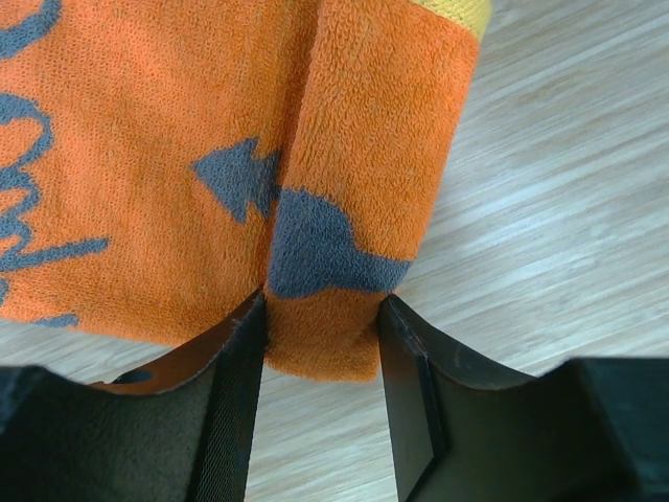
Q: Give the along-axis distance from the fingertip plane to the orange towel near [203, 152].
A: 0.03m
Q: Is the orange towel leftward or rightward of the gripper?
A: left
